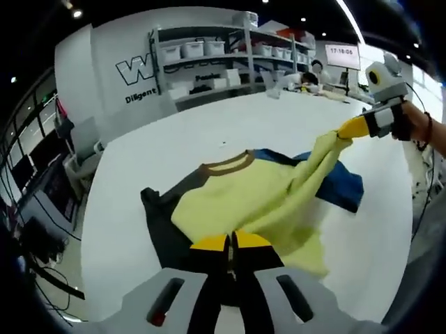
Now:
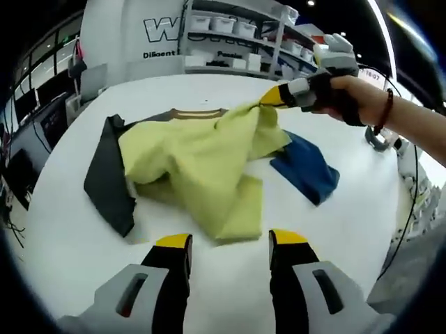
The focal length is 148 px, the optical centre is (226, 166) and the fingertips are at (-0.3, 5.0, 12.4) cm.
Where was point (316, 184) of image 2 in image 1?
[352, 195]
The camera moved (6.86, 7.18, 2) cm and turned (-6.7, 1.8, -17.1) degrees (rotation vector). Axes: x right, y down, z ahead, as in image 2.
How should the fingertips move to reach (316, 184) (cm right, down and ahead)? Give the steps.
Same point in image 1: (352, 195)
Lens distortion: too large to triangulate
Estimated depth ~ 20.0 cm
Right of the camera ~ 14.2 cm
Down from the camera ~ 2.8 cm
From the fingertips = (right, down, depth) - fingertips = (14.2, 2.8, 20.0) - (-0.3, 5.0, 12.4) = (14.5, -2.2, 7.6) cm
Would closing now pinch that exact spot? no
